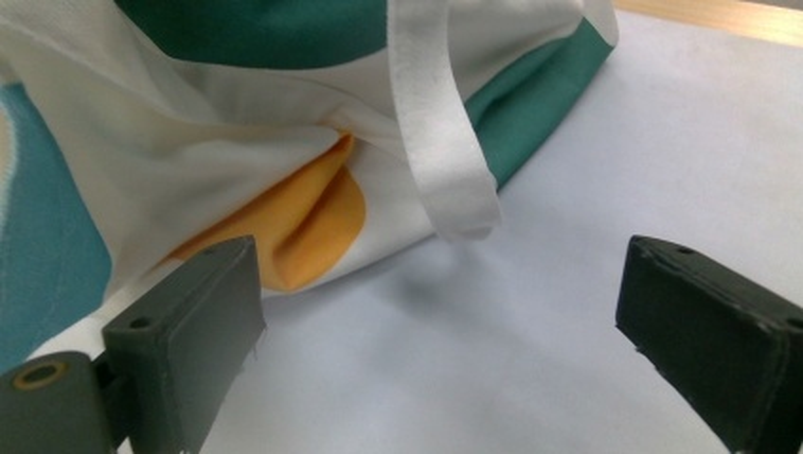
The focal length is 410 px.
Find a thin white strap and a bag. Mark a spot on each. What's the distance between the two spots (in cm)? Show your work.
Thin white strap: pixel (455, 182), depth ≈ 13.2 cm
Bag: pixel (279, 120), depth ≈ 18.7 cm
Difference in the image plane ≈ 8.1 cm
Depth difference = 18.7 - 13.2 = 5.5 cm
Total distance = sqrt(difference in the image plane^2 + depth difference^2) = sqrt(8.1^2 + 5.5^2) = 9.8 cm
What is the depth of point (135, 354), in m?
0.060
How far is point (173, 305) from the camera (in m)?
0.067
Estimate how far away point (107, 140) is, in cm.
12.9
